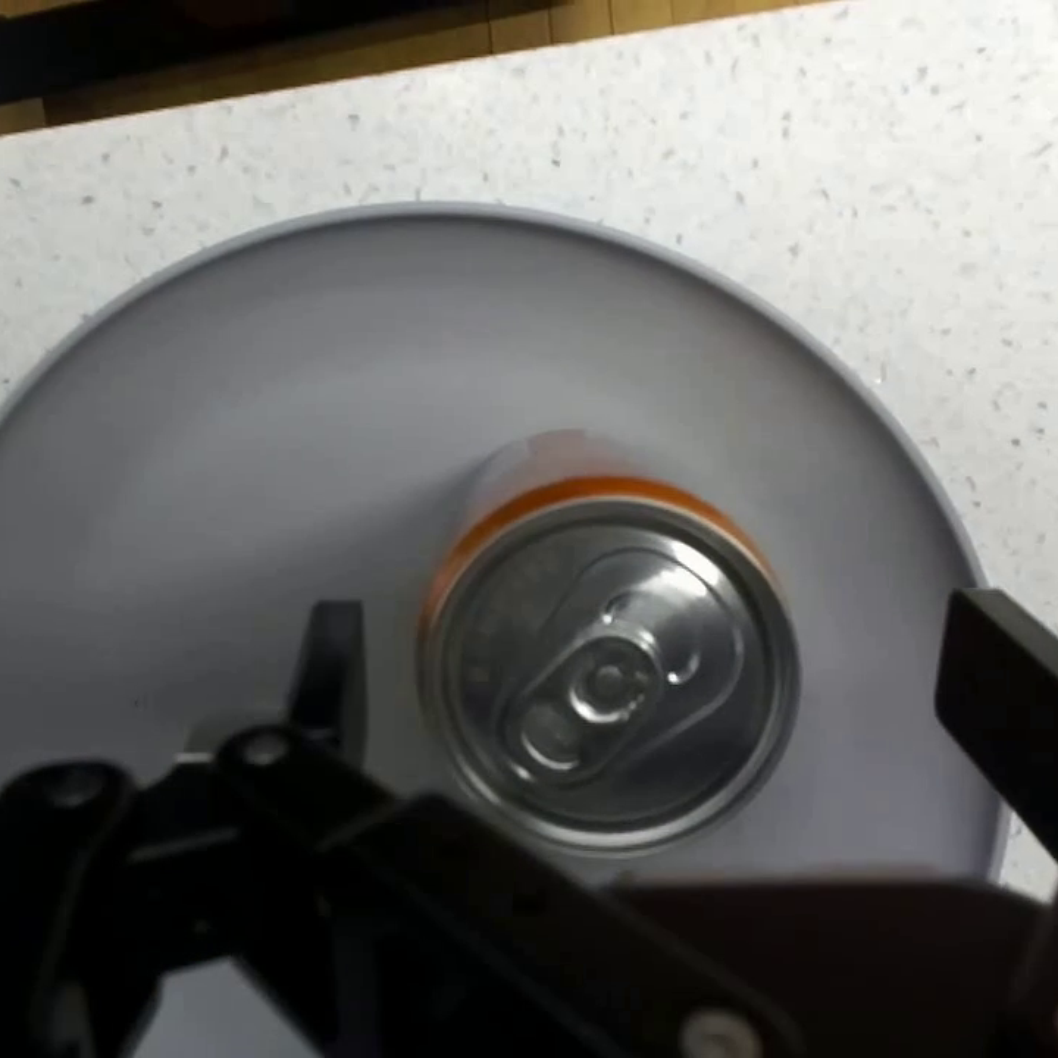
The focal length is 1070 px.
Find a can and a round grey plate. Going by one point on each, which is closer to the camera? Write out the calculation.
Can: pixel (609, 670), depth ≈ 15.3 cm
Round grey plate: pixel (229, 453), depth ≈ 25.8 cm
Comparison: 15.3 < 25.8
Closer to the camera: can
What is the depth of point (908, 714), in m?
0.253
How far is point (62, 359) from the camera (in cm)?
24.4
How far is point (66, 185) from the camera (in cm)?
25.2
